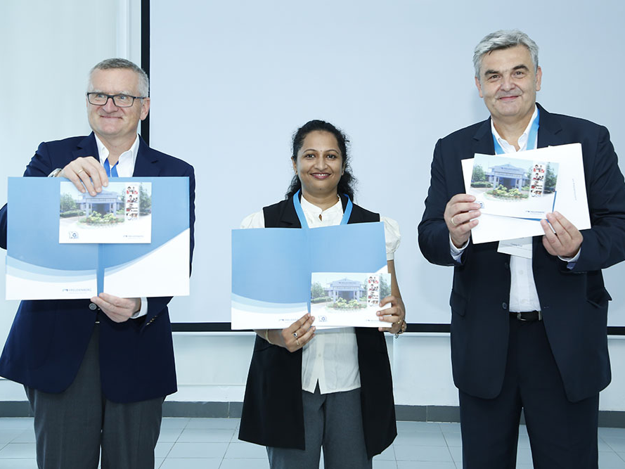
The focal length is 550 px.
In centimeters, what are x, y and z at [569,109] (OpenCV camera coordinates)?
(179, -87, 379)

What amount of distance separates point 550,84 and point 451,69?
2.26 feet

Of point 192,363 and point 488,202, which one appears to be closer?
point 488,202

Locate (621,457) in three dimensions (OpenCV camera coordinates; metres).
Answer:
(1.96, 1.41, 3.44)

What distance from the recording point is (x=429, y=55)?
151 inches

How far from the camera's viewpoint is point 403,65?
3837 millimetres

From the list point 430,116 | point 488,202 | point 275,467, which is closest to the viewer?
point 488,202

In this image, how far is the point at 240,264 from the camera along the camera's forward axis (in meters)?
1.74

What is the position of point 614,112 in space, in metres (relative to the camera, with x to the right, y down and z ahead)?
(2.08, -0.84, 3.74)

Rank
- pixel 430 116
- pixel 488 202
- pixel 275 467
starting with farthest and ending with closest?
pixel 430 116
pixel 275 467
pixel 488 202

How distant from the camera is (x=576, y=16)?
3747 millimetres

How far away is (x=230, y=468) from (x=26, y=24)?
11.2ft

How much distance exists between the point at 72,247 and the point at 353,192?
114 centimetres

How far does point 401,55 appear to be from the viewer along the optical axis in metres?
3.83

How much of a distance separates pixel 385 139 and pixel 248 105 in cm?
100

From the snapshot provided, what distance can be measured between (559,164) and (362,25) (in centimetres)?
262

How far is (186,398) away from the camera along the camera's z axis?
4.07m

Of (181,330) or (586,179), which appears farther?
(181,330)

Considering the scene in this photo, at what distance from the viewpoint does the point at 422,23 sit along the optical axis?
3.82 m

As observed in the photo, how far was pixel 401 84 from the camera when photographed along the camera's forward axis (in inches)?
151

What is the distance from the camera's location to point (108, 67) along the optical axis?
1751 millimetres

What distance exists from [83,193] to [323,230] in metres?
0.73

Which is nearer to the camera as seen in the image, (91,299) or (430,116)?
(91,299)
